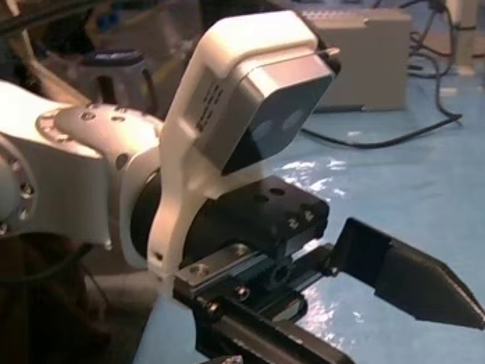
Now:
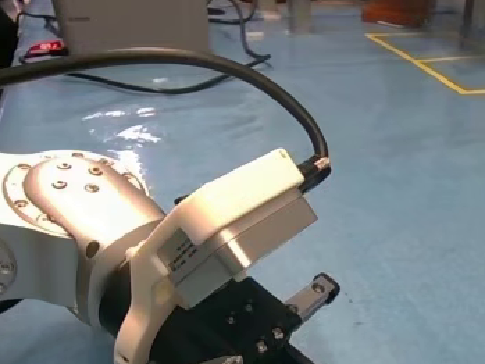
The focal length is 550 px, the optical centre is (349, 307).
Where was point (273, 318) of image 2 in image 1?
moved
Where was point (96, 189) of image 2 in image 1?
moved
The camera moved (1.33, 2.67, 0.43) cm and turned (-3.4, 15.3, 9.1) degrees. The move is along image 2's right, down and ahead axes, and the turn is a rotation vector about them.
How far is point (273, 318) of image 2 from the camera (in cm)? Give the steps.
In image 1: it moved, so can't triangulate
Depth by eye ≈ 21.5 cm
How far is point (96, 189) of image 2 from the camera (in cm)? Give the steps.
In image 1: it moved, so can't triangulate
Depth by eye ≈ 21.9 cm
